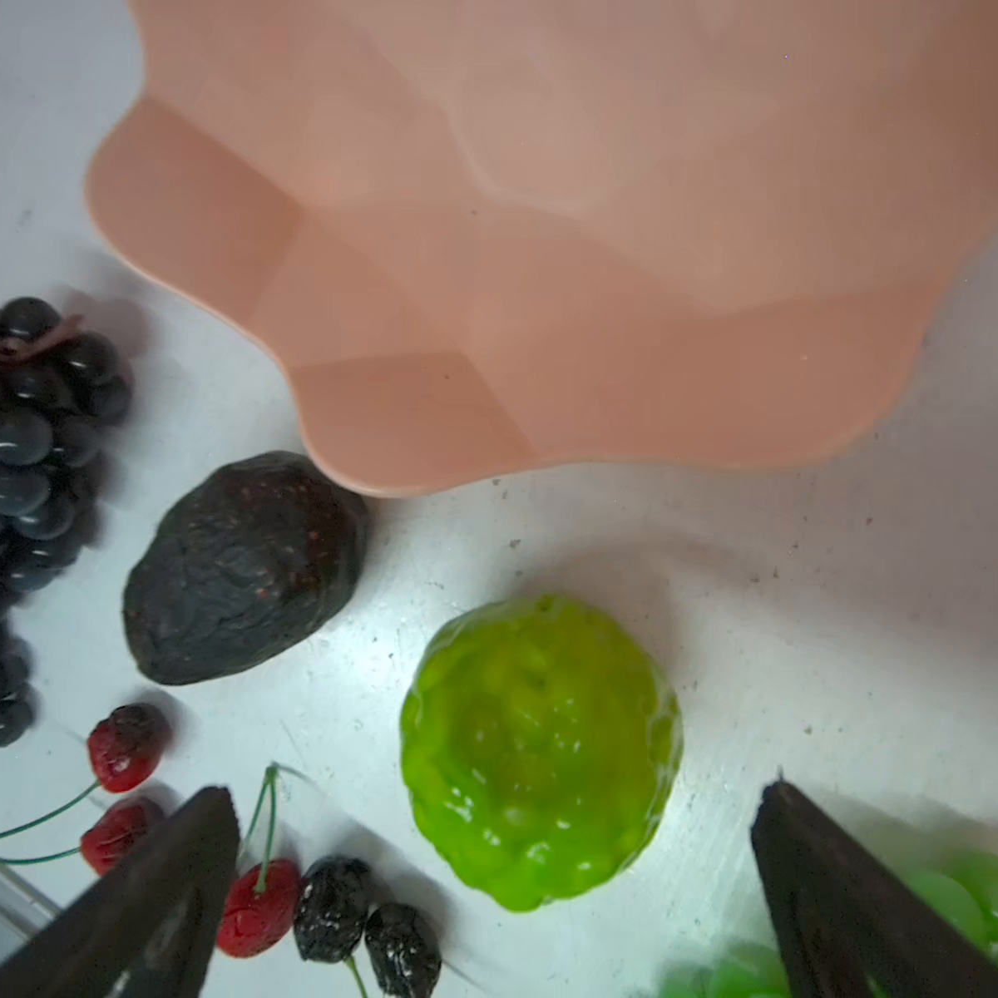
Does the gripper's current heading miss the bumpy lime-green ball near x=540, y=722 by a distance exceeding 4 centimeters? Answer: nope
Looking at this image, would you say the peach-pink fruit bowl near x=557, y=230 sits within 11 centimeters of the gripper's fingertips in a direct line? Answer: nope
